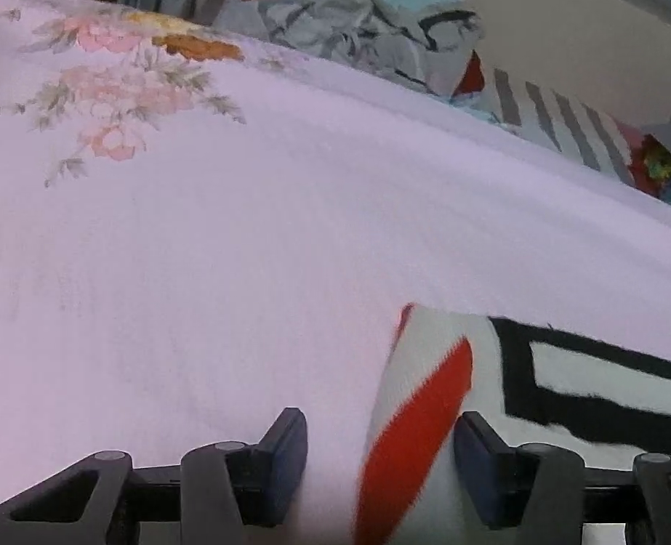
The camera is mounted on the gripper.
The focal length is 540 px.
Query: Estimate the distance between the camera and pixel (661, 67).
Result: Around 55.7 inches.
Query: Relative to the camera, is pixel (642, 6) nearer than pixel (421, 380)? (yes/no)
Result: No.
Query: What's the depth to pixel (547, 476)?
Result: Around 3.4 inches.
Query: What's the distance from my viewpoint to pixel (583, 96)?
Result: Around 59.9 inches.
Query: Is the distance from the camera to pixel (390, 43) greater than the distance to pixel (54, 53)? (yes/no)
Result: Yes.
